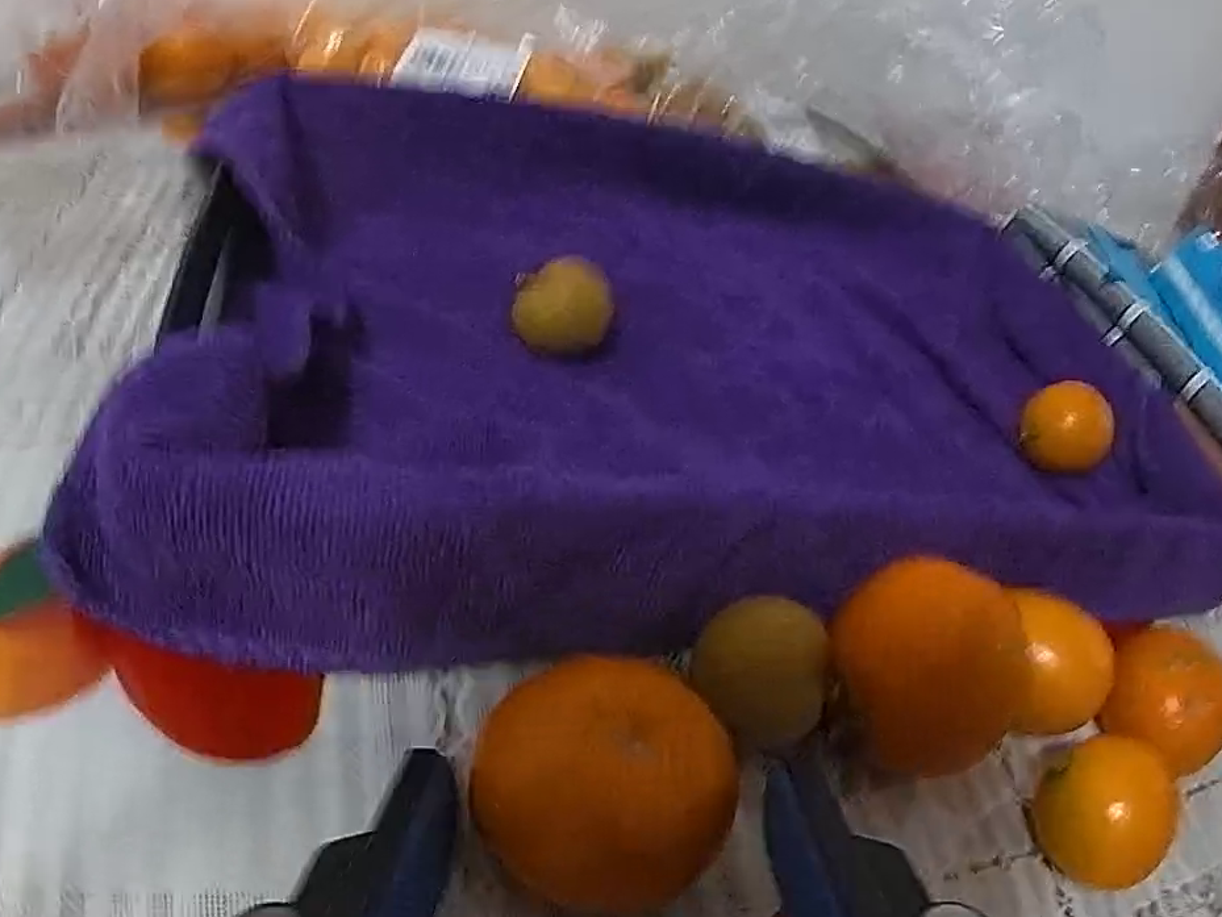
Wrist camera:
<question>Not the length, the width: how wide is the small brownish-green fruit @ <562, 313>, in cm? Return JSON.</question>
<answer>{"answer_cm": 2.6}</answer>
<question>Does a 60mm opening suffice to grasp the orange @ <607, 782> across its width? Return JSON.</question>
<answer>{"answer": true}</answer>
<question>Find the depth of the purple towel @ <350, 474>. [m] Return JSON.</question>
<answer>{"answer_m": 0.118}</answer>
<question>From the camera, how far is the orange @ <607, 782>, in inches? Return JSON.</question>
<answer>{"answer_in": 4.3}</answer>
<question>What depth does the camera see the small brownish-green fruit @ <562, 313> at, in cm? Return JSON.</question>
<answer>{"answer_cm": 19.8}</answer>
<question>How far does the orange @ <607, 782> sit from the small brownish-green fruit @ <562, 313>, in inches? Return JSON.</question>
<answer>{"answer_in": 5.1}</answer>
